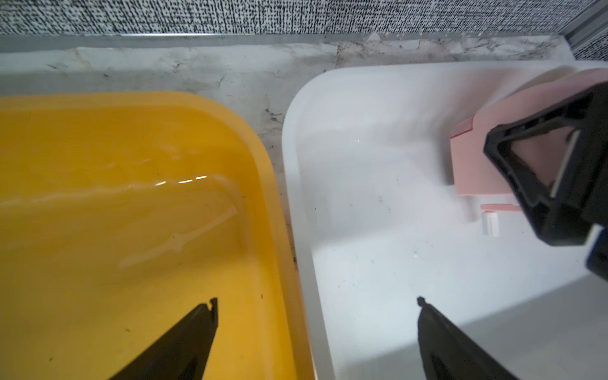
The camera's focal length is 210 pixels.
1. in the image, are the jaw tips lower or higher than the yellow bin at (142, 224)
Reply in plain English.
The jaw tips are lower in the image.
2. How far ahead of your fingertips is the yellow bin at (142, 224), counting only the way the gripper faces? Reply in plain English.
In the pointing direction, the distance still to close between the jaws and the yellow bin at (142, 224) is 2.4 in.
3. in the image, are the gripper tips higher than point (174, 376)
Yes.
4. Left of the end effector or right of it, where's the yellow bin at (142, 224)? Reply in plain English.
Relative to the end effector, the yellow bin at (142, 224) falls on the left.
